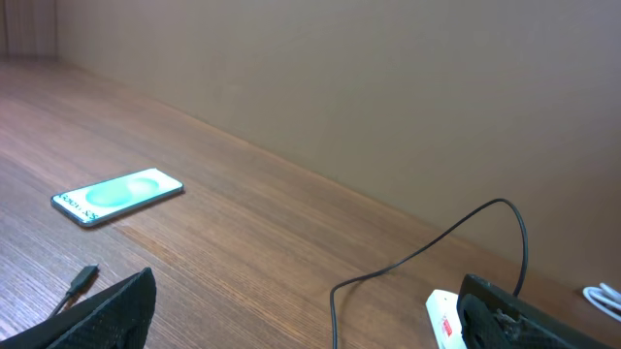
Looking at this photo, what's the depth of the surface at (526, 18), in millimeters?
~469 mm

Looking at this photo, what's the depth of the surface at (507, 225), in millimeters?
~560 mm

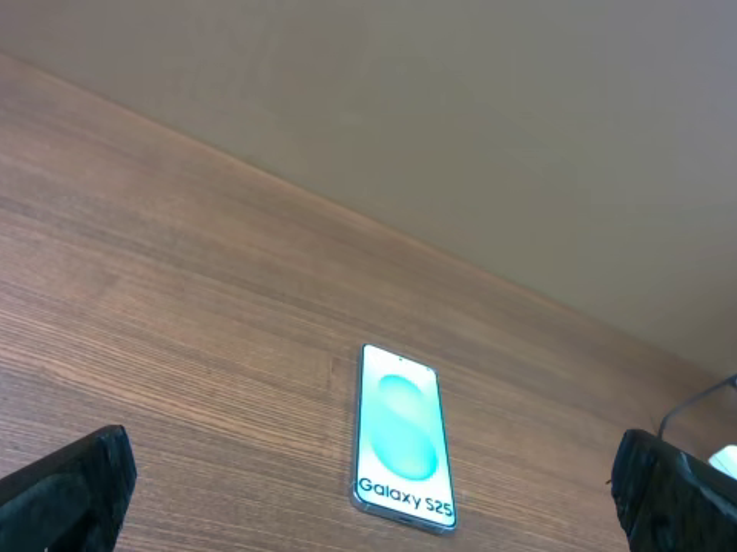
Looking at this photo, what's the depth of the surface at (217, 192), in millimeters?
~500 mm

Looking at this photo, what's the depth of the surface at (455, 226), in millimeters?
~646 mm

